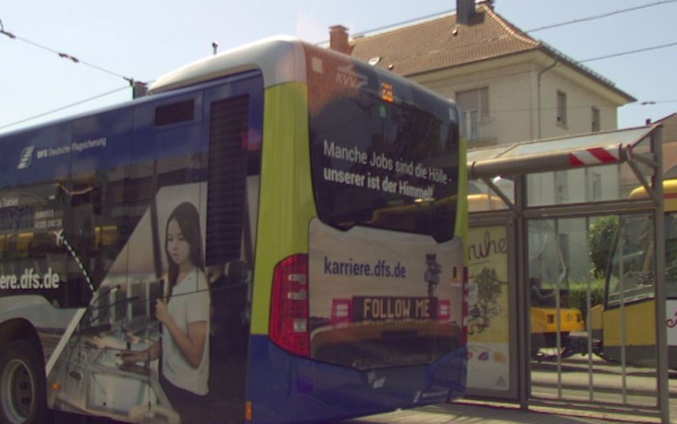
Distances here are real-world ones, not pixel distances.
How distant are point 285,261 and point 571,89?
32166 millimetres

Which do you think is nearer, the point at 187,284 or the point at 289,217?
the point at 289,217

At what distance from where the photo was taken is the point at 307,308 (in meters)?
5.28

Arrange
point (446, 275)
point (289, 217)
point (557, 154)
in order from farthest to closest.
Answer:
1. point (557, 154)
2. point (446, 275)
3. point (289, 217)

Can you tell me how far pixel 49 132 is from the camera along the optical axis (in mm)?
6994

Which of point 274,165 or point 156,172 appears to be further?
point 156,172

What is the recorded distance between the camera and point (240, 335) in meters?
5.39

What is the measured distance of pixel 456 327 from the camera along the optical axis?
6.86 metres

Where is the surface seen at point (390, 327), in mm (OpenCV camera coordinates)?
(379, 837, 5920)

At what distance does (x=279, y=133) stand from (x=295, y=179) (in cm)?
32

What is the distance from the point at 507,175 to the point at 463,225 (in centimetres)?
110

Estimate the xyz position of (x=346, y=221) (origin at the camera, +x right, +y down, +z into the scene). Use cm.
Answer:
(4, 8, 592)

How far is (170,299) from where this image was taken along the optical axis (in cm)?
588

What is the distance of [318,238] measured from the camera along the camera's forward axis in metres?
5.38

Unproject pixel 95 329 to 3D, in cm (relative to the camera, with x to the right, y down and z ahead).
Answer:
(-200, 93, 632)

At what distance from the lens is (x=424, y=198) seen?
6.48 metres

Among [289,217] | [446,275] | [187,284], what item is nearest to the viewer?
[289,217]

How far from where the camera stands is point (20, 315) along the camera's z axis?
276 inches

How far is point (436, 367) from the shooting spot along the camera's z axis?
6.44 metres

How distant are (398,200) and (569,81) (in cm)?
3059

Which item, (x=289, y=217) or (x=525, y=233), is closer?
(x=289, y=217)

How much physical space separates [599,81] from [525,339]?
29836 millimetres

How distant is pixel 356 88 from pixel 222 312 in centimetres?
184
